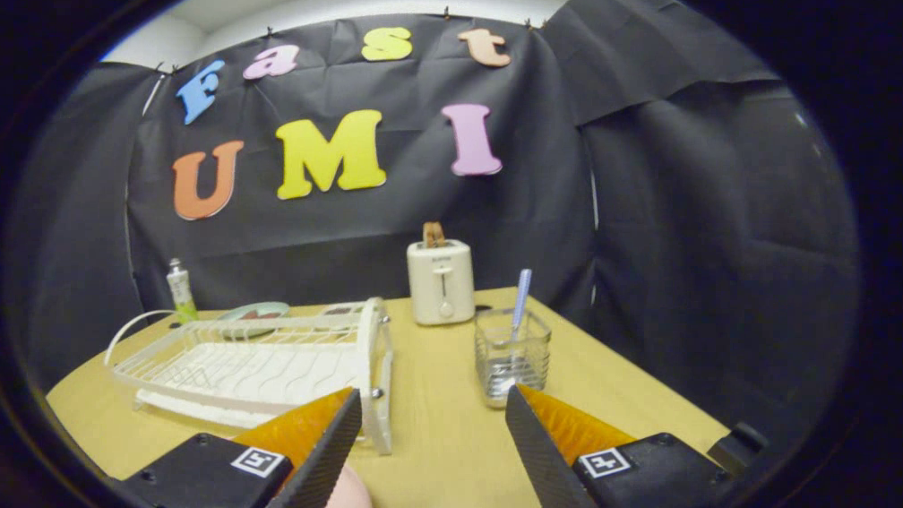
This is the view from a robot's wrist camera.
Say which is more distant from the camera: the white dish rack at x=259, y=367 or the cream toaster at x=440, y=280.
The cream toaster sits farther back.
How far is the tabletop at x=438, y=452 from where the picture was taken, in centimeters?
Somewhere near 22.0 centimeters.
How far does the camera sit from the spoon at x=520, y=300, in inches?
About 12.5 inches from the camera.
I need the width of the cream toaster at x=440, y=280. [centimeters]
11.7 centimeters wide.
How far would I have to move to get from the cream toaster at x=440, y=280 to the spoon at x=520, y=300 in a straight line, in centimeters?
Straight line: 23.7 centimeters.
